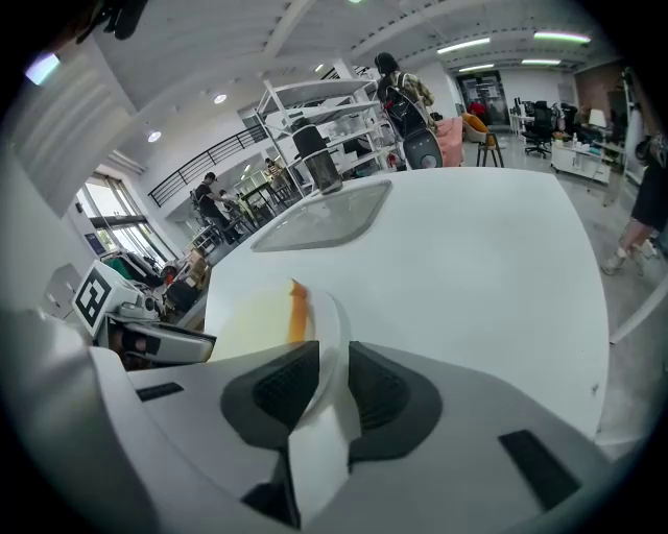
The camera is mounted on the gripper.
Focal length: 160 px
Which is further into the scene, pixel <382, 226> or pixel <341, 156>?
Pixel <341, 156>

Could you estimate how far pixel <449, 261> is from the camera?
About 13 centimetres

Of the two, pixel <191, 261> and pixel <199, 168>, which one is farther back?
Pixel <199, 168>

Hey, which is nearer the camera, pixel <189, 262> or pixel <366, 194>?
Pixel <366, 194>

